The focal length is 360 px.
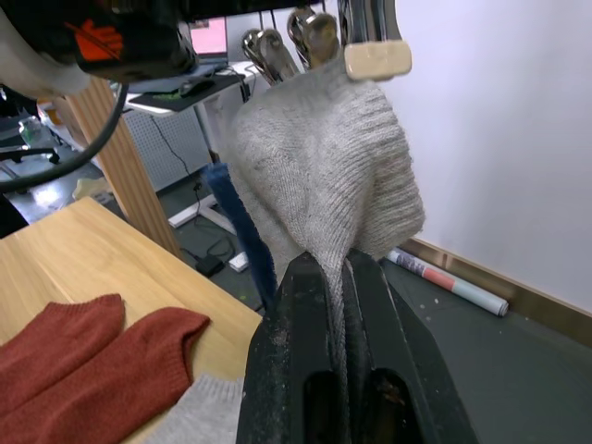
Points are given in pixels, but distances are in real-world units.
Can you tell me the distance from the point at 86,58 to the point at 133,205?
1.313 ft

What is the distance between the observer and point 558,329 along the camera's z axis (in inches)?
36.78

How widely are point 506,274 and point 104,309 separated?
3.371 ft

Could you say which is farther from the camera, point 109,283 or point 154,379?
point 109,283

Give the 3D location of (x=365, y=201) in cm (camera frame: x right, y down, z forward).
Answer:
(1.8, -0.5, 9.5)

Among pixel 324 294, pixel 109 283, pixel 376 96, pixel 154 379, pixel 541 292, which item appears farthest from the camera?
pixel 541 292

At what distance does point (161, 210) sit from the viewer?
504mm

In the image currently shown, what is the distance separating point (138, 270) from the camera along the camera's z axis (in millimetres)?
375

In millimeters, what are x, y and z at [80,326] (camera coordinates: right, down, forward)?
(-186, 92, 309)

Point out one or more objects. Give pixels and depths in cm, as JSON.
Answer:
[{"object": "light grey sock", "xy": [325, 175], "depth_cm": 9.5}]

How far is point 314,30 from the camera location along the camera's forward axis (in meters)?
0.140

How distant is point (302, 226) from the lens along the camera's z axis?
0.095m

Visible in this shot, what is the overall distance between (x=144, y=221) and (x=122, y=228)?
45 mm

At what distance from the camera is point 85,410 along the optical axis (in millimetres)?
244

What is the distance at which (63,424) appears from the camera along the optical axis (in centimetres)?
23.5

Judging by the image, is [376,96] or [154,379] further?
[154,379]

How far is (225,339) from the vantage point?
0.948ft

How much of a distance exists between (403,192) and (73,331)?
31.9cm
